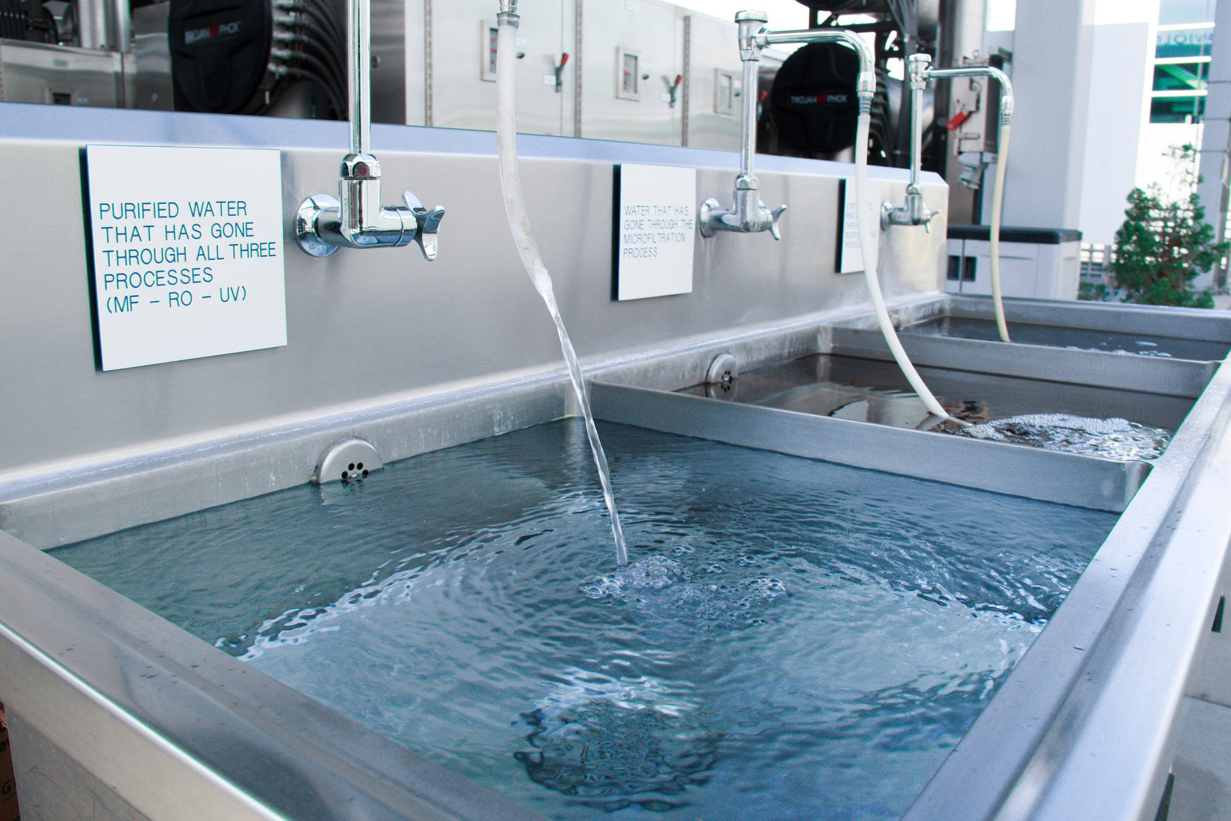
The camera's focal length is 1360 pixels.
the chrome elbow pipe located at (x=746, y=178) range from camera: 1.8 m
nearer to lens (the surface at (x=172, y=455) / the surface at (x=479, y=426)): the surface at (x=172, y=455)
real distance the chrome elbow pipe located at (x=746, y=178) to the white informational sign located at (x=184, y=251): 0.8 m
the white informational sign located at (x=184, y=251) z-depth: 1.3 m
